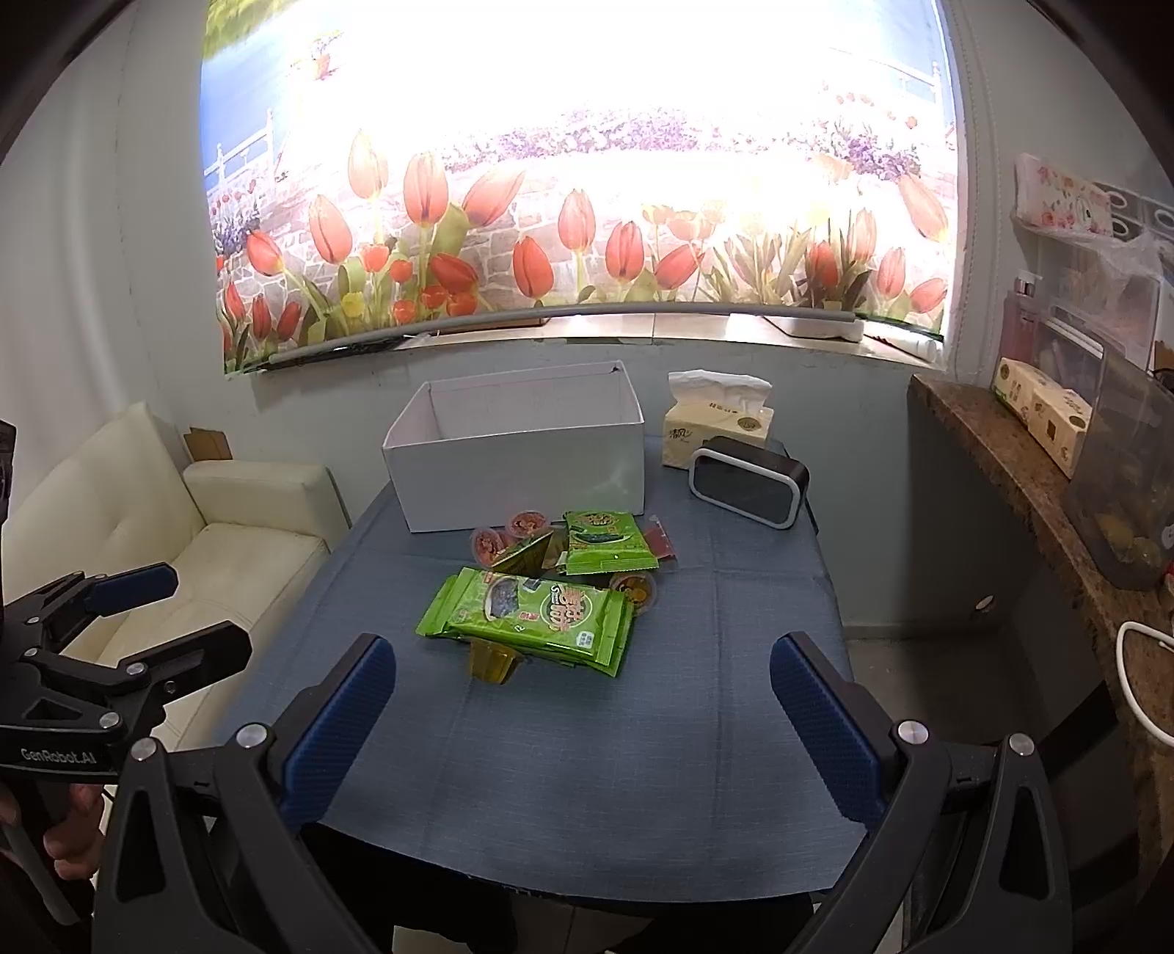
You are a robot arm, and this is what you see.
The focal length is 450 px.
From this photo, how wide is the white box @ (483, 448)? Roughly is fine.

28cm

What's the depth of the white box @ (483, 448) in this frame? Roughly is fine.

47cm

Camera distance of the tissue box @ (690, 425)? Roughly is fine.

55cm

